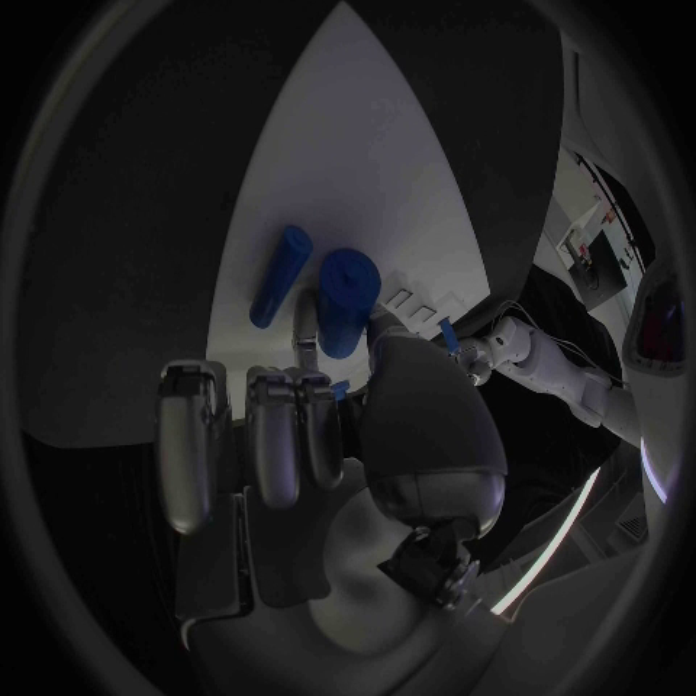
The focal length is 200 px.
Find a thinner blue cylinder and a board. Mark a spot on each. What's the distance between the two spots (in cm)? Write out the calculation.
Thinner blue cylinder: at (279, 277), depth ≈ 8.2 cm
Board: at (363, 161), depth ≈ 6.4 cm
Difference in the image plane ≈ 5.0 cm
Depth difference = 8.2 - 6.4 = 1.8 cm
Distance = √(difference in the image plane² + depth difference²) = √(5.0² + 1.8²) = 5.3 cm
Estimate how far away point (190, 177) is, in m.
0.045
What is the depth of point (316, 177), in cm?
6.4
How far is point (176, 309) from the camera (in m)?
0.085
